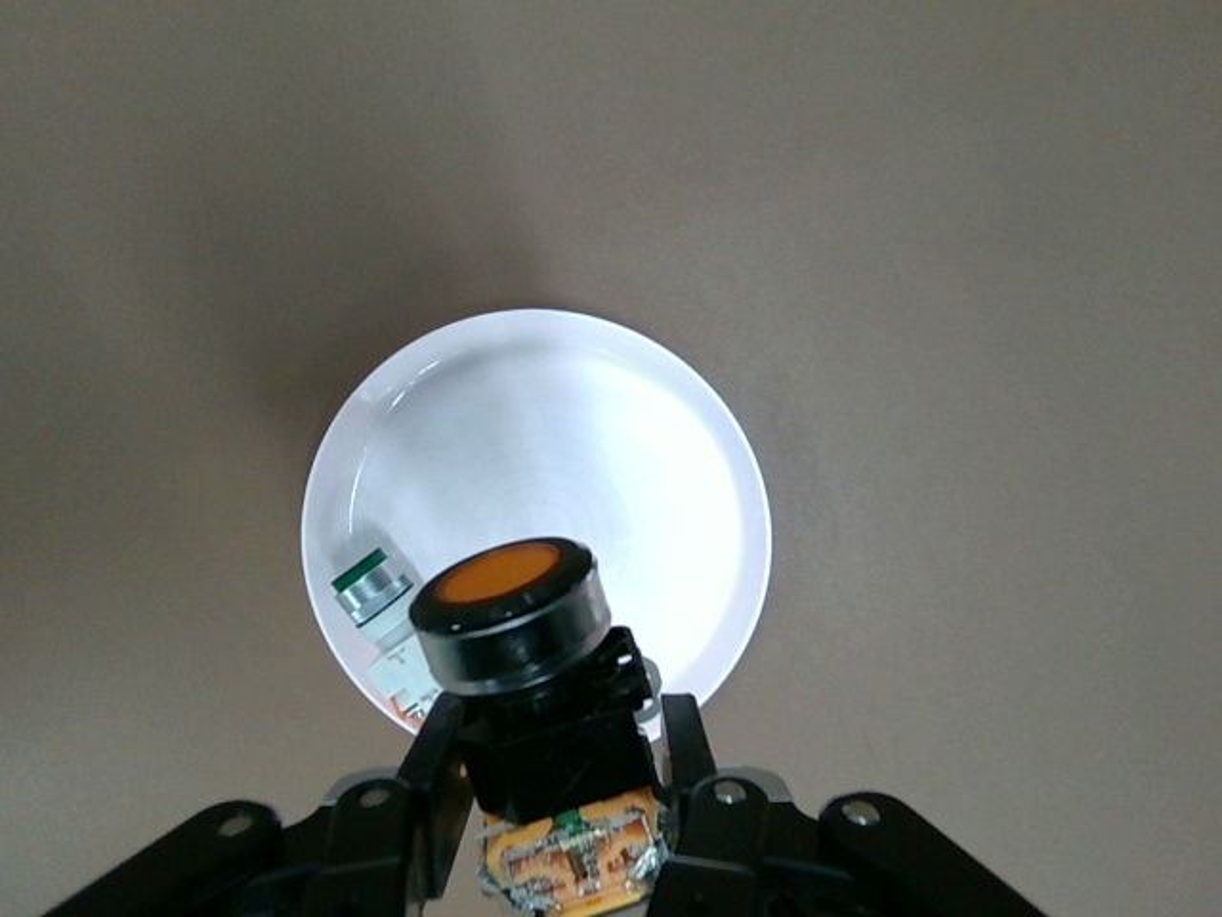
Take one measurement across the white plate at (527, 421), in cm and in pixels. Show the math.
Actual span ≈ 18.2 cm
Edges: (302, 531), (765, 493)
Span in the image = √((765 − 302)² + (531 − 493)²) = 465 px
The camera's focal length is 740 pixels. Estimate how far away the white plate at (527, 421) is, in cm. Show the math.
Distance = focal length × actual span ÷ span in the image = 740 × 18.2 ÷ 465 = 29.0 cm
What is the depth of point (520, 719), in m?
0.130
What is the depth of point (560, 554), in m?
0.140
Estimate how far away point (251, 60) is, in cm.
28.3
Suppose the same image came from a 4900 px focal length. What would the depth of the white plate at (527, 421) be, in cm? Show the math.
Distance = focal length × actual span ÷ span in the image = 4900 × 18.2 ÷ 465 = 191.8 cm
